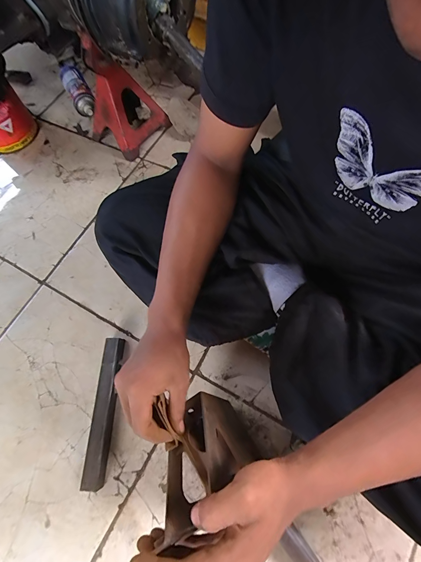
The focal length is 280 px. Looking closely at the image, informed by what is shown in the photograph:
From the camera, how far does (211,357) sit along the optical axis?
0.54 m

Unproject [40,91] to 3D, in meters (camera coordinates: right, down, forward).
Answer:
(-0.525, -0.584, 0.869)

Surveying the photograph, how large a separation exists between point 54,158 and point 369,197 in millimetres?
795

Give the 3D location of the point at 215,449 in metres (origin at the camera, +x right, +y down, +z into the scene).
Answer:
(0.006, 0.194, 0.324)

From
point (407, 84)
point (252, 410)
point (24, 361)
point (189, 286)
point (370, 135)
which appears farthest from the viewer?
point (24, 361)

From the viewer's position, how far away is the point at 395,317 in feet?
1.26

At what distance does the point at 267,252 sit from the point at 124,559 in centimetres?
51.9

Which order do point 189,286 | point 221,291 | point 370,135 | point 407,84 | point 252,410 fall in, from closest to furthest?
1. point 407,84
2. point 370,135
3. point 189,286
4. point 221,291
5. point 252,410

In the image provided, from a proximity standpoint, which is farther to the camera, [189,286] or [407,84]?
[189,286]

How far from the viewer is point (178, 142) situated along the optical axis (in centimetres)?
73.5

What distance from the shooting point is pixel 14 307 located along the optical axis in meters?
0.61

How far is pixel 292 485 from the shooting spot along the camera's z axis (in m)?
0.25

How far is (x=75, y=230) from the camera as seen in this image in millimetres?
683

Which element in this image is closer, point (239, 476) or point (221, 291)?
point (239, 476)

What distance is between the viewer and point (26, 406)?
52.8 cm

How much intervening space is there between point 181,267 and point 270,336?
0.21 meters

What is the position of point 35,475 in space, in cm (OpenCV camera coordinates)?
(-29.8, 33.2, 48.0)

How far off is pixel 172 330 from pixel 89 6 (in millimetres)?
495

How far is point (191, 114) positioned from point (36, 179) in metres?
0.45

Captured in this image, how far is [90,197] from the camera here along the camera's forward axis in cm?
70.5

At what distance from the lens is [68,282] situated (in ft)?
2.07

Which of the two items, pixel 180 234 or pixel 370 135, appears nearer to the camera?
pixel 370 135

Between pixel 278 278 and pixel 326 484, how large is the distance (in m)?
0.28
